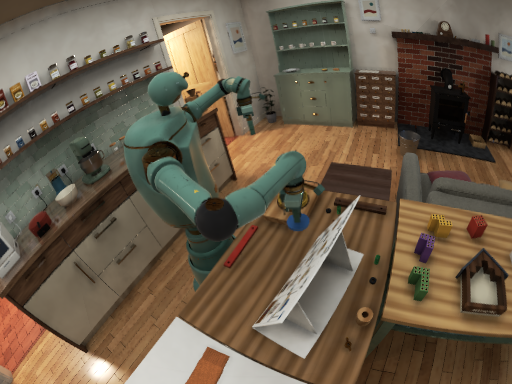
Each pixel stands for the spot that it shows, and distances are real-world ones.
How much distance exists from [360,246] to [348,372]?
18.00 inches

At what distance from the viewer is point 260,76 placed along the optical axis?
394.6 cm

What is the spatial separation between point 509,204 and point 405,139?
179.4 cm

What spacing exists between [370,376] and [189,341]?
1.062 m

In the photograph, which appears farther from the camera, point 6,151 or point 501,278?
point 6,151

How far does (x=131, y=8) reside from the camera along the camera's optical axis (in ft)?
5.615

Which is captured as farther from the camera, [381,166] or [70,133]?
[381,166]

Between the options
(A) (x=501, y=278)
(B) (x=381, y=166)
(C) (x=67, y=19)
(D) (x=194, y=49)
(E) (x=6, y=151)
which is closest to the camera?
(A) (x=501, y=278)

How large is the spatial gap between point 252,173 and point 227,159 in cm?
39.0

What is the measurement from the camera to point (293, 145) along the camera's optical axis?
126.24 inches

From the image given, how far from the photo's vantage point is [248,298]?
0.736 meters

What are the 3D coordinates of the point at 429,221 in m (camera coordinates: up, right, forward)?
(-0.113, 0.665, 0.723)

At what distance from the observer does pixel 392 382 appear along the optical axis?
842 mm

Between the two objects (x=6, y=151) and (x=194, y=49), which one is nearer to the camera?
(x=6, y=151)

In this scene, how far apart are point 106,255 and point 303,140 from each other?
2825 mm

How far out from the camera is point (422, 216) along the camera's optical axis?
31.16 inches

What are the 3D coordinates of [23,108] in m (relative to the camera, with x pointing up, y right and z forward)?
(0.680, -1.893, 1.144)

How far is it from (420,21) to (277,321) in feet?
12.486

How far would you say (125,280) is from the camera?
1.647 m

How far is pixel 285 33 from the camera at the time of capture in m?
3.183

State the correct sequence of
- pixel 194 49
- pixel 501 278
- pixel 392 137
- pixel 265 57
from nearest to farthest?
pixel 501 278 → pixel 392 137 → pixel 194 49 → pixel 265 57

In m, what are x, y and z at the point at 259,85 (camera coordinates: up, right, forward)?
(1.986, 0.065, 4.066)

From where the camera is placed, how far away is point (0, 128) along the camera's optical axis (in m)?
0.996
